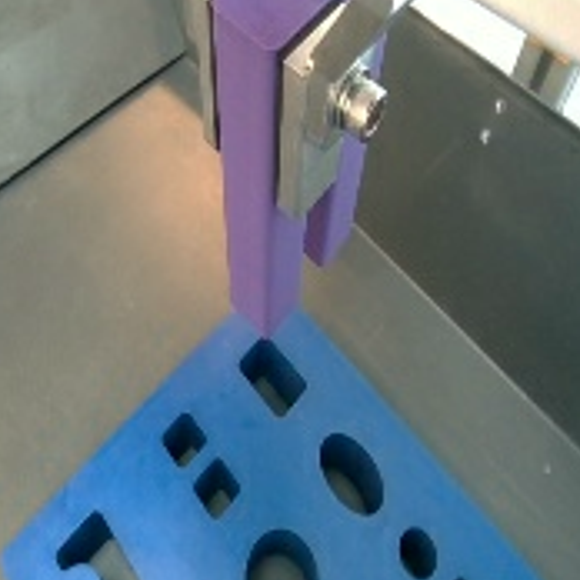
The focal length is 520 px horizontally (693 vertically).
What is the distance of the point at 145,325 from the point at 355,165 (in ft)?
0.965

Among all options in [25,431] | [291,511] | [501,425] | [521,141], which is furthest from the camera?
[501,425]

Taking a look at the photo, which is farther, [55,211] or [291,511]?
[55,211]

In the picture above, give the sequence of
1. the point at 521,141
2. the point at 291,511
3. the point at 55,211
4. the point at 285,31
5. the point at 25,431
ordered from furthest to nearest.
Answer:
the point at 55,211 → the point at 25,431 → the point at 521,141 → the point at 291,511 → the point at 285,31

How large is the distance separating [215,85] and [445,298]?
362 mm

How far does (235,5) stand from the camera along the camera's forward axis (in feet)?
0.385

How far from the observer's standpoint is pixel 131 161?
50.7 cm

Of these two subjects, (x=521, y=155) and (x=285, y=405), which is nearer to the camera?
(x=521, y=155)

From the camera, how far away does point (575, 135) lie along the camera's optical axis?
0.329 metres

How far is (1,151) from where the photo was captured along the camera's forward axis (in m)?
0.472

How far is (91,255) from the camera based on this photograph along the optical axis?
1.500 feet

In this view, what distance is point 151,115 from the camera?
0.537 m

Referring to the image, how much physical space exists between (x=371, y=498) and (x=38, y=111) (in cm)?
40.6

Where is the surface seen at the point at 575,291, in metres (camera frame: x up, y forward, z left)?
(0.000, 0.372, -0.193)

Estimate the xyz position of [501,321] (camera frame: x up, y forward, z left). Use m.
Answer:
(-0.018, 0.426, -0.165)

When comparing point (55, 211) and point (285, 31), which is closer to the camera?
point (285, 31)

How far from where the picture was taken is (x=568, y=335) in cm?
39.0

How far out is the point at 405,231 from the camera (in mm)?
458

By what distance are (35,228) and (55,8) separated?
167 millimetres

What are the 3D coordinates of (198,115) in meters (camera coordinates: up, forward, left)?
(0.140, 0.542, 0.098)

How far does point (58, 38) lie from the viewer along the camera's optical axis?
1.609 feet

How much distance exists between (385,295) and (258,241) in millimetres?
323

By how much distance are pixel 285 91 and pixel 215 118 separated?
2.8cm
